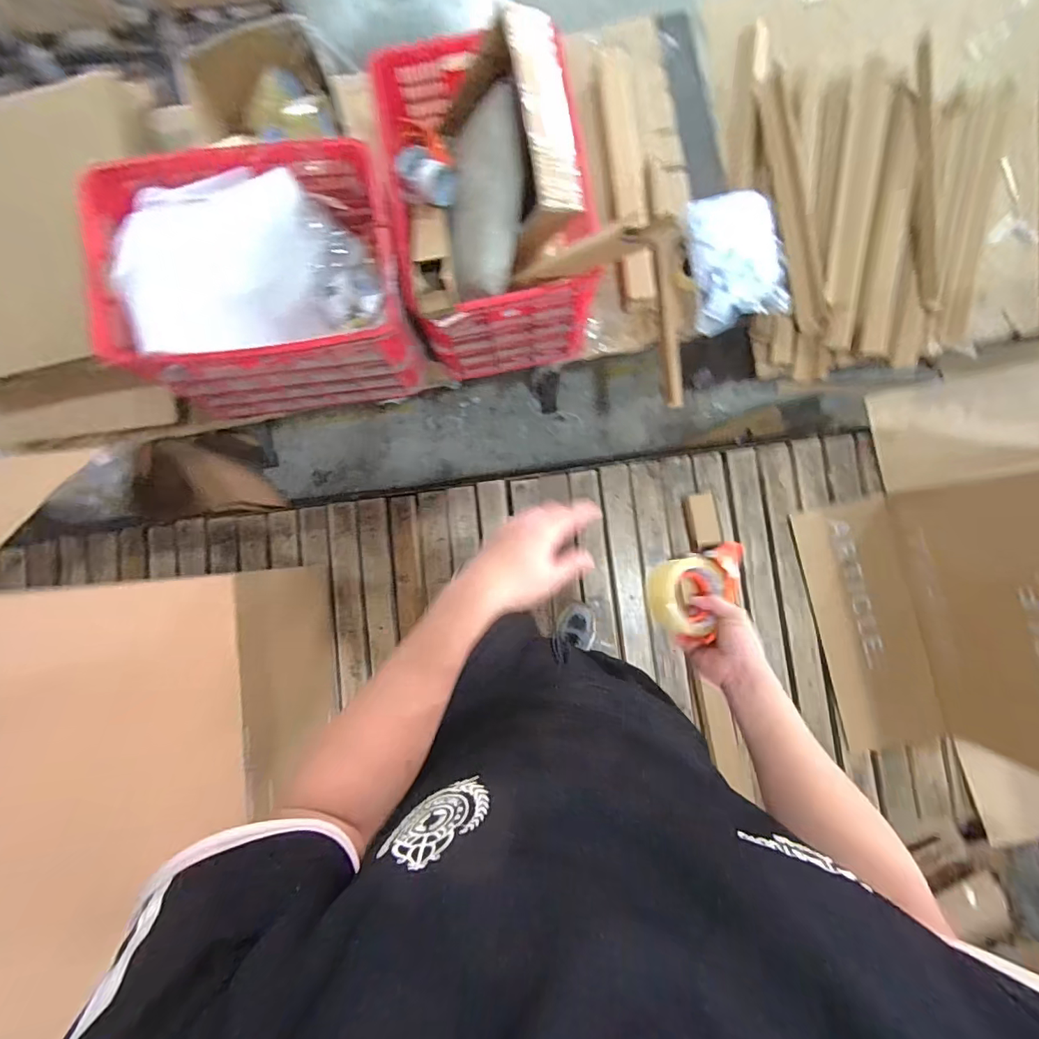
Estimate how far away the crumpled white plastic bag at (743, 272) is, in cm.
123.6
